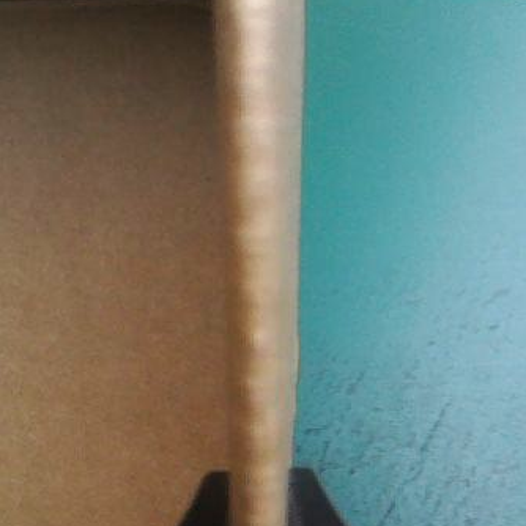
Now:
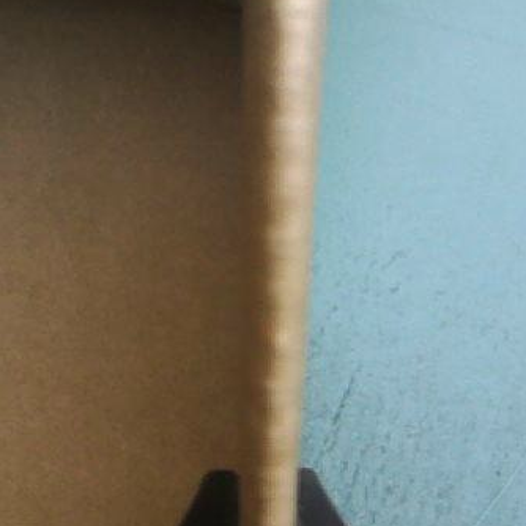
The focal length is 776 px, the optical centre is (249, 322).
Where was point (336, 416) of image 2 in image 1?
[423, 446]
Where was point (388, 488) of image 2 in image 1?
[468, 521]
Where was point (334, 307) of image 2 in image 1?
[430, 341]
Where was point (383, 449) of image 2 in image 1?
[467, 481]
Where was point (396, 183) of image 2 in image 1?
[502, 222]
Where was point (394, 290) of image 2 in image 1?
[491, 327]
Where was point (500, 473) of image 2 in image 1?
out of view
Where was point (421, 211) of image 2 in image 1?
out of view
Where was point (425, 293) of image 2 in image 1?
[524, 332]
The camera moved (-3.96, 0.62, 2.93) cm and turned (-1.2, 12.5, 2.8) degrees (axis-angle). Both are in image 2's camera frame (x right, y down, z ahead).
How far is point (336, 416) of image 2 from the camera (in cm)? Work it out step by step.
Same point in image 1: (423, 446)
Lens distortion: small
With the camera's turn undone = (423, 446) rotated by (1.2, -12.5, -2.8) degrees = (256, 422)
Shift in x = 256 − 336 = -80 px
Pixels from centre = 256 − 249 = 7 px
Depth = (focal length × move right − pixels from centre × move ahead) ÷ shift = (776 × (-3.96) − 7 × 2.93) ÷ (-80) = (-3072.96 − 20.51) ÷ (-80) = -3093.47 ÷ (-80) = 38.7 cm
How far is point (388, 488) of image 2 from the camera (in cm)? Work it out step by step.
Same point in image 1: (468, 521)
Lens distortion: small
With the camera's turn undone = (468, 521) rotated by (1.2, -12.5, -2.8) degrees = (301, 490)
Shift in x = 301 − 388 = -87 px
Pixels from centre = 301 − 249 = 52 px
Depth = (focal length × move right − pixels from centre × move ahead) ÷ shift = (776 × (-3.96) − 52 × 2.93) ÷ (-87) = (-3072.96 − 152.36) ÷ (-87) = -3225.32 ÷ (-87) = 37.1 cm
